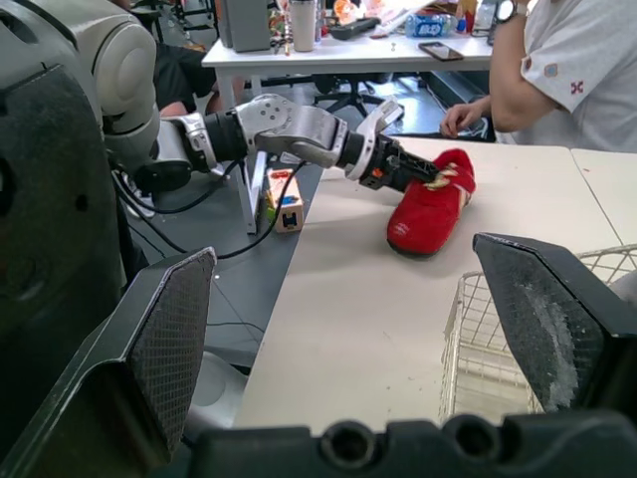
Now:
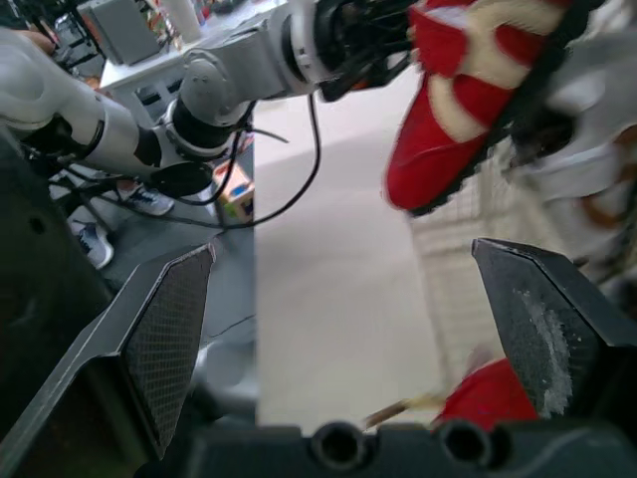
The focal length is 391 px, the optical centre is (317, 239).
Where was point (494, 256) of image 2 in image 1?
on the gripper
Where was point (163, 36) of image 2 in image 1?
[277, 37]
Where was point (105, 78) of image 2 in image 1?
[210, 54]
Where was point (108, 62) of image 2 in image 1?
[220, 41]
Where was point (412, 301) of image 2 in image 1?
[425, 412]
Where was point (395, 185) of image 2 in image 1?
moved
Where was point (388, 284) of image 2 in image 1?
[406, 381]
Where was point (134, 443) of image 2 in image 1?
on the gripper
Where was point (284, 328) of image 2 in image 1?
[282, 381]
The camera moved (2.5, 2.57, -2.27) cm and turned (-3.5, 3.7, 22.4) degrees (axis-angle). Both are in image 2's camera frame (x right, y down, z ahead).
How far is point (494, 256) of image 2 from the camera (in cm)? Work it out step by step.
Same point in image 1: it moves with the camera, so can't triangulate
Depth ≈ 9.5 cm
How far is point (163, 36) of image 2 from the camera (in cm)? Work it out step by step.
Same point in image 1: (277, 37)
Lens distortion: small
Without the rotation = (277, 37) rotated by (3.5, -3.7, -22.4) degrees = (168, 40)
Disparity in x = 168 - 163 = 5 px, too small to triangulate
Depth ≈ 117.1 cm
